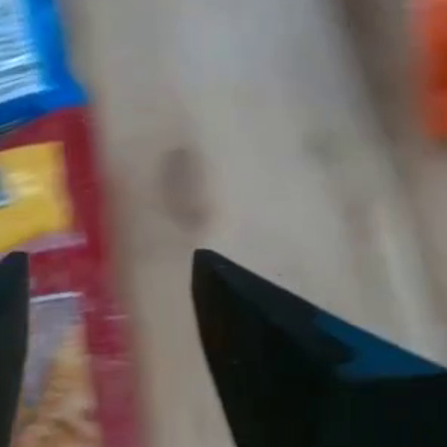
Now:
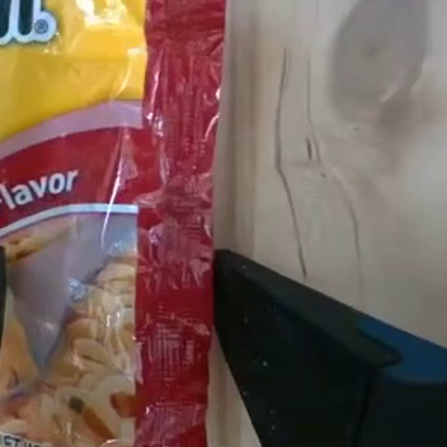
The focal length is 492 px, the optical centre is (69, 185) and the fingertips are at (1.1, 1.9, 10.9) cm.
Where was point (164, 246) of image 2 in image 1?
[96, 313]
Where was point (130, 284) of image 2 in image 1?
[79, 339]
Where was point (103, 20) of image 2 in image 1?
[41, 191]
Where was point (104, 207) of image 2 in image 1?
[57, 296]
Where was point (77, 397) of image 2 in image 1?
[57, 418]
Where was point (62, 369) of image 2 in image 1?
[46, 402]
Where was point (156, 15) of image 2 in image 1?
[73, 186]
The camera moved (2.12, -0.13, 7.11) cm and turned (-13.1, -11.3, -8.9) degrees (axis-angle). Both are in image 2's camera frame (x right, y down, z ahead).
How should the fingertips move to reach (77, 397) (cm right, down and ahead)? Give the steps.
Match in image 1: (57, 418)
Lens distortion: small
With the camera's turn undone = (57, 418) rotated by (13.1, 11.3, 8.9) degrees = (127, 296)
Shift in y = 296 - 397 = -101 px
Pixels from centre = 296 - 185 = 111 px
Depth = (focal length · move down - pixels from centre · move ahead) / shift = (492 · (-0.13) - 111 · 7.11) / (-101) = (-63.96 - 789.21) / (-101) = -853.17 / (-101) = 8.4 cm
Right of the camera = (x - centre x) · depth / focal length = (77 - 69) · 8.4 / 492 = 0.1 cm
Down from the camera = (y - centre y) · depth / focal length = (397 - 185) · 8.4 / 492 = 3.6 cm
Offset = (right, down, depth) - fingertips = (0.1, 3.6, 8.4) - (1.1, 1.9, 10.9) = (-1.0, 1.7, -2.5) cm
If I closed now, would that point be between the fingertips? maybe
